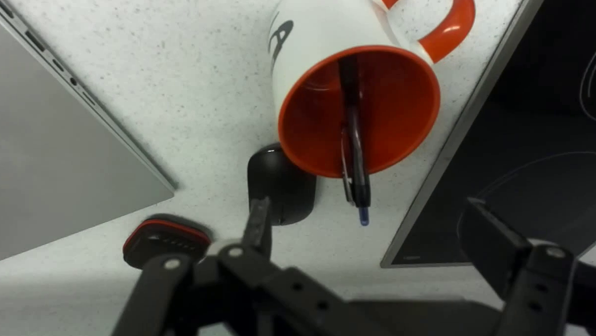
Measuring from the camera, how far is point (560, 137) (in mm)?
354

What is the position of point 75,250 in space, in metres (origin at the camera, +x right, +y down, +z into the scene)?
(-0.239, 0.089, 0.387)

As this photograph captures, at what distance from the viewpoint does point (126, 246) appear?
0.356 meters

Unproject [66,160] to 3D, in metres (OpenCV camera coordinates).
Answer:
(-0.180, -0.006, 0.280)

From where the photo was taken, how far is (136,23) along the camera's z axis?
0.234m

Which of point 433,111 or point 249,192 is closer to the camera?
point 433,111

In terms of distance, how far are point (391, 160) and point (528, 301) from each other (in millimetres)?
130

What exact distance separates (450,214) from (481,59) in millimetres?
198

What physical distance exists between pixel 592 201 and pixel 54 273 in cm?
64.1

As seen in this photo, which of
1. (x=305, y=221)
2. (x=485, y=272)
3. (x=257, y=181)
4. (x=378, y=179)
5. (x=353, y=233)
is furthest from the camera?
(x=353, y=233)

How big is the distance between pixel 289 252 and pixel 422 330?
373 mm

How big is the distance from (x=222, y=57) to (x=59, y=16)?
10.1 cm

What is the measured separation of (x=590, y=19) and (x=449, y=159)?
15.0 centimetres

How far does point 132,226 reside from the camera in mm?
370

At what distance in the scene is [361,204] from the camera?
0.660 feet

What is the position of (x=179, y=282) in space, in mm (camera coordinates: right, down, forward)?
(-33, 32, 100)

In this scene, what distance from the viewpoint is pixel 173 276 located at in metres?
0.102

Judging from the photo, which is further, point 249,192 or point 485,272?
point 249,192

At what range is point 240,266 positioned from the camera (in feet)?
0.356

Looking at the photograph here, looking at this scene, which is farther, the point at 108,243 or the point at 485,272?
the point at 108,243

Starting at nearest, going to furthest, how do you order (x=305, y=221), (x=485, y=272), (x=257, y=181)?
(x=485, y=272)
(x=257, y=181)
(x=305, y=221)

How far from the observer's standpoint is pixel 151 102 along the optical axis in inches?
10.85

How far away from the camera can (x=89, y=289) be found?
1.455 feet
